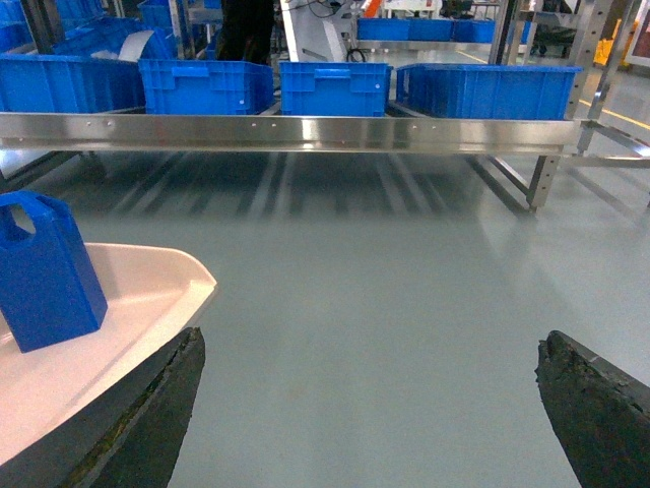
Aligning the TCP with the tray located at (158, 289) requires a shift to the left.
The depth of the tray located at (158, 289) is 298 mm.
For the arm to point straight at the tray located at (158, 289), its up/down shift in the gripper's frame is 103 mm down.
